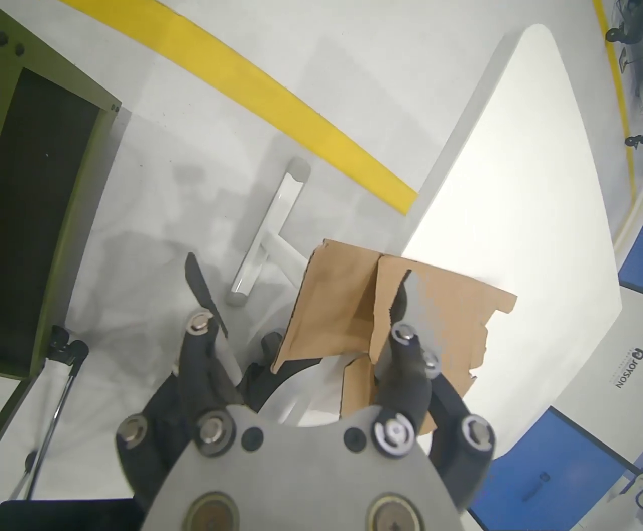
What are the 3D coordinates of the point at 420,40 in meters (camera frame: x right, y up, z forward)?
(0.368, 0.745, 0.730)

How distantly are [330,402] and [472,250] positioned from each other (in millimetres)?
163

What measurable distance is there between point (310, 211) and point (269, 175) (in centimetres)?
17.1

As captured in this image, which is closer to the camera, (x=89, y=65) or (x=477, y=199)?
(x=477, y=199)

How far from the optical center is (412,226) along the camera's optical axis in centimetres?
16.1

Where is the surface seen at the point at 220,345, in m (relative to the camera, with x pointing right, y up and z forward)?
(-0.036, -0.031, 0.099)

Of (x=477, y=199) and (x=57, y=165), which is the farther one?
(x=57, y=165)

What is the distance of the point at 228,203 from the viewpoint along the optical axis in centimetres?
68.6

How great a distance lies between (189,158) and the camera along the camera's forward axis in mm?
615

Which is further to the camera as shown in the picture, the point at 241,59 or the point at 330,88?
the point at 330,88

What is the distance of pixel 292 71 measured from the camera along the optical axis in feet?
2.059

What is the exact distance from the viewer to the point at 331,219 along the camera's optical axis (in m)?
0.820

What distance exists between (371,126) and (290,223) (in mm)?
412

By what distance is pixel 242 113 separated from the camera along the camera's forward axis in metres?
0.622

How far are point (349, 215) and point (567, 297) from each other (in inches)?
23.89

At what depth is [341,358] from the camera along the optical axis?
0.577 feet

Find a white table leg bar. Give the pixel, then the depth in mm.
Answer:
[273, 228], 738 mm

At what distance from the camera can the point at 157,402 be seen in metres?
0.078
